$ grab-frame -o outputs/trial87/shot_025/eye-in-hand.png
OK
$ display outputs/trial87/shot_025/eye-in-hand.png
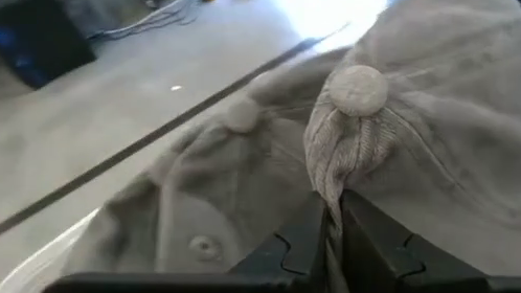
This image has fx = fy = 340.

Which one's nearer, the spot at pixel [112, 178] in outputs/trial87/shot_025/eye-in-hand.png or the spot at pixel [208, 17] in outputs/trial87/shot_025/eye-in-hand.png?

The spot at pixel [112, 178] in outputs/trial87/shot_025/eye-in-hand.png

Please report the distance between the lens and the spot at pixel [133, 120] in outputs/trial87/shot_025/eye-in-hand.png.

1.92 m

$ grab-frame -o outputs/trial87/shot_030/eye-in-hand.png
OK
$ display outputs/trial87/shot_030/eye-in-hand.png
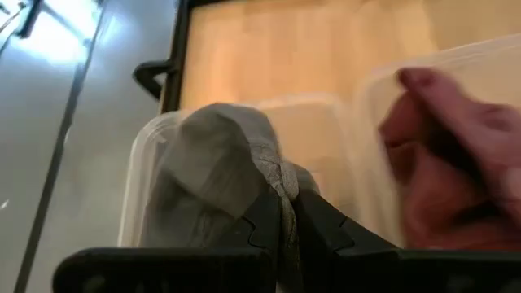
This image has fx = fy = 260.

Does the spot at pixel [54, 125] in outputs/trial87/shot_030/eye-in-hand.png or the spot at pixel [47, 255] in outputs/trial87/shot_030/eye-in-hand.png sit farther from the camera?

The spot at pixel [54, 125] in outputs/trial87/shot_030/eye-in-hand.png

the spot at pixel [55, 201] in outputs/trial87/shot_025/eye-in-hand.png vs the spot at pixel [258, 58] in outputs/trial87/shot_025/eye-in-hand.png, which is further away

The spot at pixel [258, 58] in outputs/trial87/shot_025/eye-in-hand.png

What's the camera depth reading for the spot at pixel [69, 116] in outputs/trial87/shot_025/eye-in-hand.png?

2.07 m

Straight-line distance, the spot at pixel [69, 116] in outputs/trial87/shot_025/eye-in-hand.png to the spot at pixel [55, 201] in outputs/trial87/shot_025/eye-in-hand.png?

0.64 m

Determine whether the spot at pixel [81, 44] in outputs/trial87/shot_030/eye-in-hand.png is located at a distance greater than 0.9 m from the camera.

Yes

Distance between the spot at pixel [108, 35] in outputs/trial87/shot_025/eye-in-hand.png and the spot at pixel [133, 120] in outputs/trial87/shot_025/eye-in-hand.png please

1.16 m

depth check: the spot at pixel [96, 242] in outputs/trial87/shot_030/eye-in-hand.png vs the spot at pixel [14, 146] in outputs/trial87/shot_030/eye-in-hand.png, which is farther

The spot at pixel [14, 146] in outputs/trial87/shot_030/eye-in-hand.png

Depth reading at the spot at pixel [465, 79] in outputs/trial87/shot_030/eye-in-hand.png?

0.23 m

